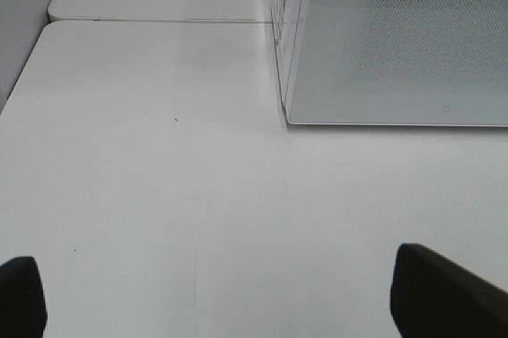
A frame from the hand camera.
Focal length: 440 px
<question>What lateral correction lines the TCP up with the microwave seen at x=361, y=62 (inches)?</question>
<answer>That's 5.8 inches to the right.</answer>
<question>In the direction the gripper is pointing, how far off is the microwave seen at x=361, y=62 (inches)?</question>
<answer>Close to 14.3 inches.</answer>
